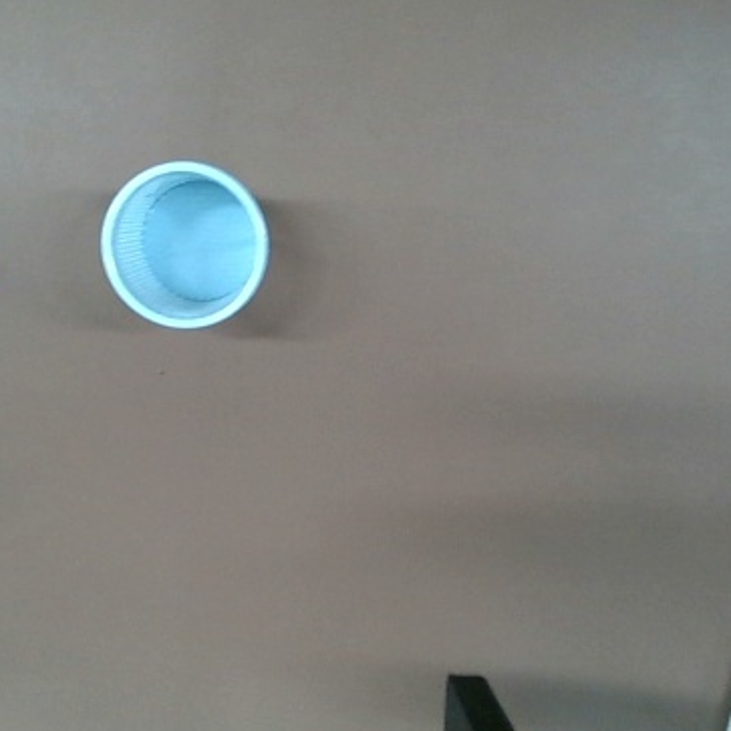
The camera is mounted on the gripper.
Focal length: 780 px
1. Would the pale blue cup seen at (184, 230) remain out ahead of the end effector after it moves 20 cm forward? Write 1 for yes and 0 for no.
1
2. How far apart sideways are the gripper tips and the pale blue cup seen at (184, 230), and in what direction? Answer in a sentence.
Laterally, the pale blue cup seen at (184, 230) lies away from the gripper tips by 47 mm left.
